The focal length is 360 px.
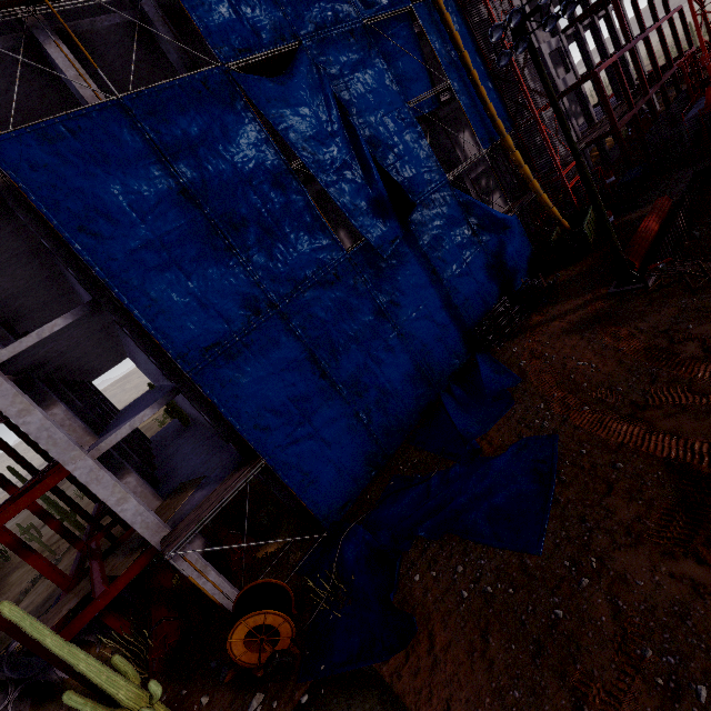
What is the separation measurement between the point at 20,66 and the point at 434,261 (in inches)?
653

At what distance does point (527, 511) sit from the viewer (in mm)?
9641

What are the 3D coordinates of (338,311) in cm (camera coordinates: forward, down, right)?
(1470, -181, -71)

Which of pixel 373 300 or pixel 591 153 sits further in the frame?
pixel 591 153

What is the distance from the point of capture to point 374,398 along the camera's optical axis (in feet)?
50.3

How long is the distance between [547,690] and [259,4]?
22.4 meters

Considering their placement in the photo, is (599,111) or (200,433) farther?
(599,111)

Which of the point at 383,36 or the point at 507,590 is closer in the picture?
the point at 507,590

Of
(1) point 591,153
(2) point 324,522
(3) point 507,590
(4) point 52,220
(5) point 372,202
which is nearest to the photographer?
(3) point 507,590

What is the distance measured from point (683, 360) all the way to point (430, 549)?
945 centimetres

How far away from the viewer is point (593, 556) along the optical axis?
7.87 m

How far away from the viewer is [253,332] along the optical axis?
42.1ft

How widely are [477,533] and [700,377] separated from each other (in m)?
7.59

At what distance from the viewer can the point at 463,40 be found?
20.3 m

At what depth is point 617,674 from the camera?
6.20m

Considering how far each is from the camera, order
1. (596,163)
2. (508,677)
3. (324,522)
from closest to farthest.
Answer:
(508,677) < (324,522) < (596,163)

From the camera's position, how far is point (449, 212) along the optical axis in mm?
18578

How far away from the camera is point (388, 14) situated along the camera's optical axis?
57.9 feet

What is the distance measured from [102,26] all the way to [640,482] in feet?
73.7

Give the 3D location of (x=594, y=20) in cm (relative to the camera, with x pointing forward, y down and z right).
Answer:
(3341, -3147, 2250)

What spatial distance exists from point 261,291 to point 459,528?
10.2m

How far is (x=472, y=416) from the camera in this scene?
47.2 feet

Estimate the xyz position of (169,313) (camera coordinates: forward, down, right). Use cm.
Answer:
(1145, -134, -599)
